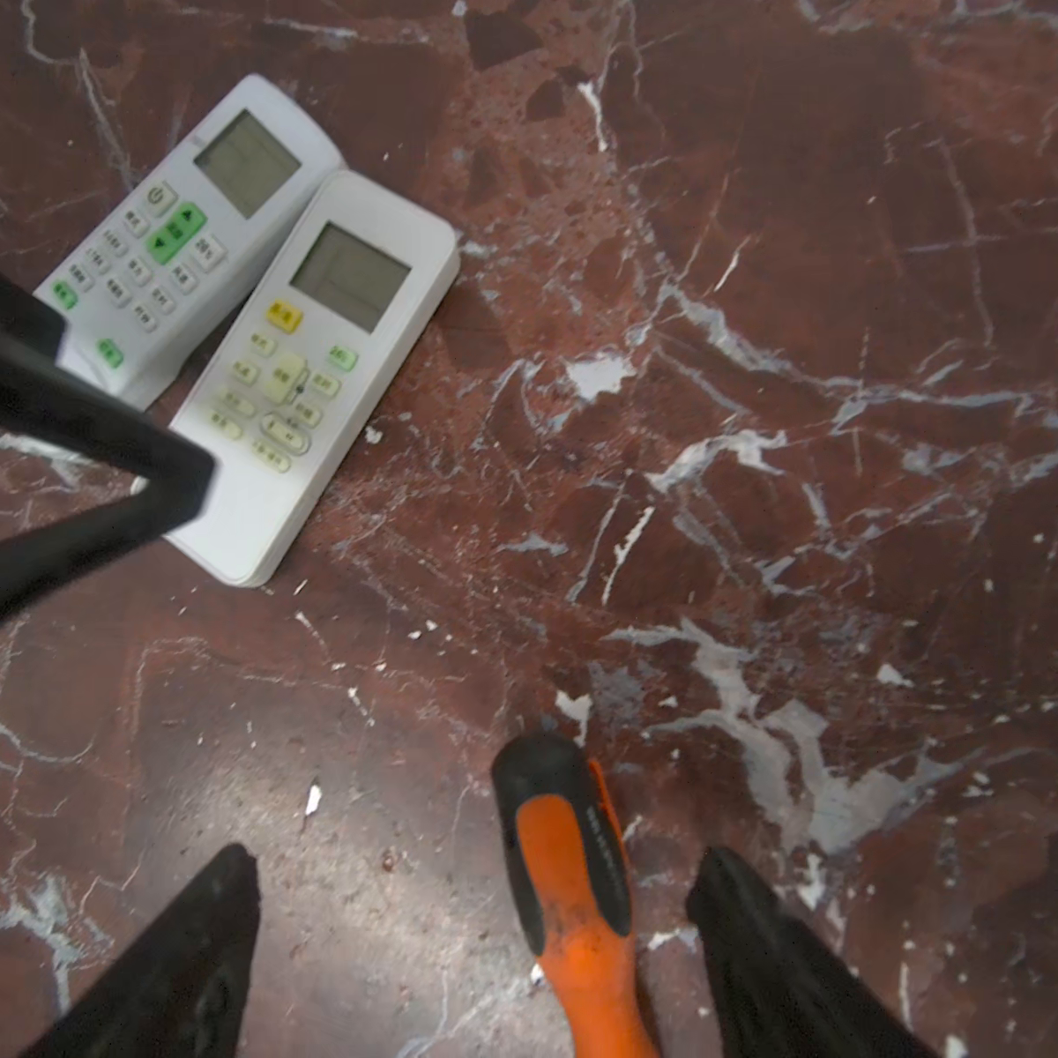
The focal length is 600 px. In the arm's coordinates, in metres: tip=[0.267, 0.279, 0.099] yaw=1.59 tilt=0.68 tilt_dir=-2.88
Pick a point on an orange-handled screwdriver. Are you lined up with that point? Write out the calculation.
Orange-handled screwdriver: pixel (563, 850)
Spot straight below the gripper: (507, 788)
Error right in the picture: about 0.014 m
Error up in the picture: about -0.012 m
Picture right, in the arm's axes = (cos(yaw), sin(yaw)) = (cos(1.59), sin(1.59)) = (-0.019, 1.000)
Picture up, in the arm's axes = (-sin(yaw), cos(yaw)) = (-1.000, -0.019)
Move = error right * picture right + error up * picture up = 0.014 * (-0.019, 1.000) + (-0.012) * (-1.000, -0.019) = (0.012, 0.014) m
Target = tip + move = (0.267, 0.279) + (0.012, 0.014) = (0.279, 0.293) m
Length of the move = sqrt(0.012^2 + 0.014^2) = 0.018 m
Lined up (within 0.02 m)? 0.018 < 0.02, so yes
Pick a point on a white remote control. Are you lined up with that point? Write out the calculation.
White remote control: pixel (293, 383)
Spot straight below the gripper: (507, 788)
Error right in the picture: about -0.070 m
Error up in the picture: about 0.115 m
Picture right, in the arm's axes = (cos(yaw), sin(yaw)) = (cos(1.59), sin(1.59)) = (-0.019, 1.000)
Picture up, in the arm's axes = (-sin(yaw), cos(yaw)) = (-1.000, -0.019)
Move = error right * picture right + error up * picture up = -0.070 * (-0.019, 1.000) + 0.115 * (-1.000, -0.019) = (-0.114, -0.072) m
Target = tip + move = (0.267, 0.279) + (-0.114, -0.072) = (0.153, 0.207) m
Length of the move = sqrt((-0.114)^2 + (-0.072)^2) = 0.135 m
Lined up (within 0.02 m)? 0.135 >= 0.02, so no
